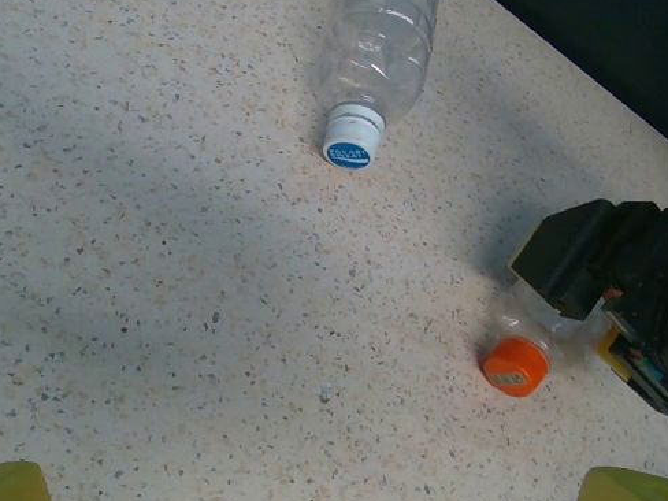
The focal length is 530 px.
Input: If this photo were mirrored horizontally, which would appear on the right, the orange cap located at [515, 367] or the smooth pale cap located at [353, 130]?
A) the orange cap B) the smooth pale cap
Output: B
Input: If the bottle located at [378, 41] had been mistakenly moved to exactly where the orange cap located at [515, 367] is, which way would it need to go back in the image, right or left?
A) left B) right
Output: A
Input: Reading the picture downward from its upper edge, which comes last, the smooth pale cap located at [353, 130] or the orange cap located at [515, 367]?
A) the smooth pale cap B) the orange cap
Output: B
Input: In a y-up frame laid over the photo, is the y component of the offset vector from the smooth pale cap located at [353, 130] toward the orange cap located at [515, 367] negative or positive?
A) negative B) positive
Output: A
